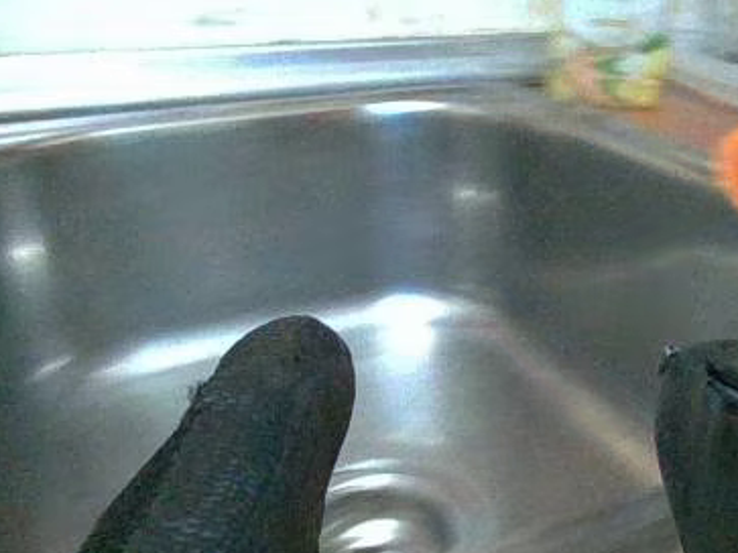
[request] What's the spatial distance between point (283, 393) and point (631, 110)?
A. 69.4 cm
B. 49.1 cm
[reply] B
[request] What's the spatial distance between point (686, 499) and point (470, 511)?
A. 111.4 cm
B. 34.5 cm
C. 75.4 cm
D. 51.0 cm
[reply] B
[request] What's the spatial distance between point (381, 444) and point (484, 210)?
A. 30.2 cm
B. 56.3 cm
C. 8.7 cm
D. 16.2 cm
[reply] D
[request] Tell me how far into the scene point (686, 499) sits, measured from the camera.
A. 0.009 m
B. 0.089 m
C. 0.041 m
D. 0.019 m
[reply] B
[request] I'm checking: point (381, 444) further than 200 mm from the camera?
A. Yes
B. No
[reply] A
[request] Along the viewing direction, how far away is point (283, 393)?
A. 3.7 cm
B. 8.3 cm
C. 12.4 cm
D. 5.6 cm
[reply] B
